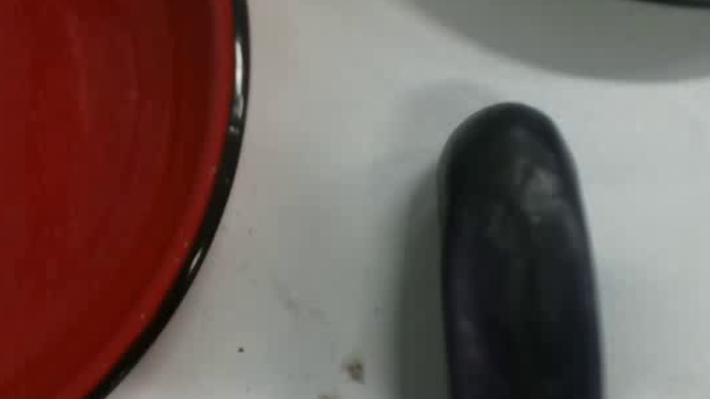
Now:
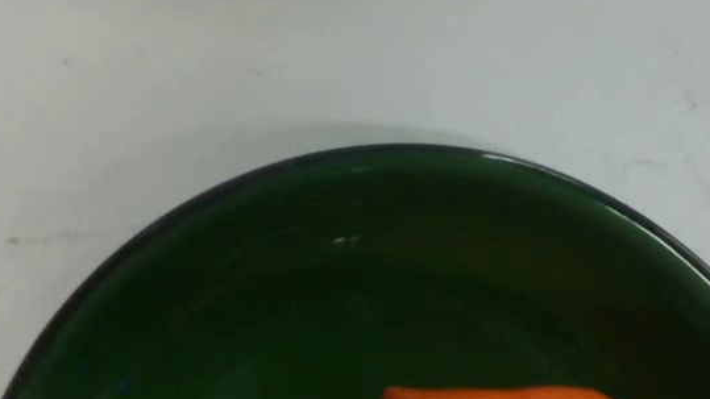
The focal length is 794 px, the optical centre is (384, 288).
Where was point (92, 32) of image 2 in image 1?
out of view
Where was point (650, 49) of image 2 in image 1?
out of view
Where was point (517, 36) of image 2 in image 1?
out of view
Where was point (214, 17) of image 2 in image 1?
out of view
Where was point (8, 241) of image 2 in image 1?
out of view
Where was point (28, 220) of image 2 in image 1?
out of view
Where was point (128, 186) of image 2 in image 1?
out of view
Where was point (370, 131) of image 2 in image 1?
out of view
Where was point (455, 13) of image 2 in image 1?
out of view
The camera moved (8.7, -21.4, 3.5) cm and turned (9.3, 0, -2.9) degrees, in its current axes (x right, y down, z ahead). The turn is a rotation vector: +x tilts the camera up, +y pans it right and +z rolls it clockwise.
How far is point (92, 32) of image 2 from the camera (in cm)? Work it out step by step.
In image 1: out of view, so can't triangulate
Depth ≈ 27.1 cm
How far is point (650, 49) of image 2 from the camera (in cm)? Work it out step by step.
In image 1: out of view, so can't triangulate
Depth ≈ 27.4 cm
